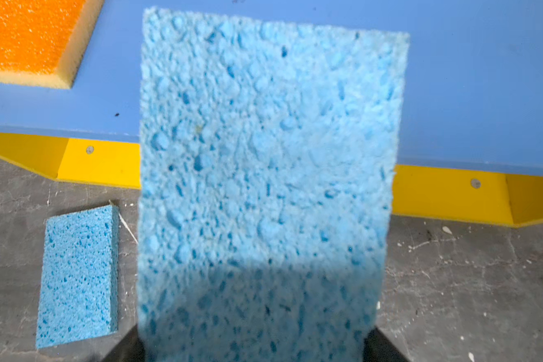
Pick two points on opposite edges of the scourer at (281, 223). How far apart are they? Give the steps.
Physical size ≈ 6.9 cm
Edges: (140, 210), (386, 234)
Apparent size = sqrt((386 - 140)^2 + (234 - 210)^2) = 247 px
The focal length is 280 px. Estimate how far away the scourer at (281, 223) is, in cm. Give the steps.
Depth = focal length * physical size / apparent size = 280 * 6.9 / 247 = 7.8 cm
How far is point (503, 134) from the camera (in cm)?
16.0
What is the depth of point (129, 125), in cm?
18.4
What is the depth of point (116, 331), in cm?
27.7
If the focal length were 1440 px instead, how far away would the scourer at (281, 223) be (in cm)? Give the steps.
Depth = focal length * physical size / apparent size = 1440 * 6.9 / 247 = 40.2 cm
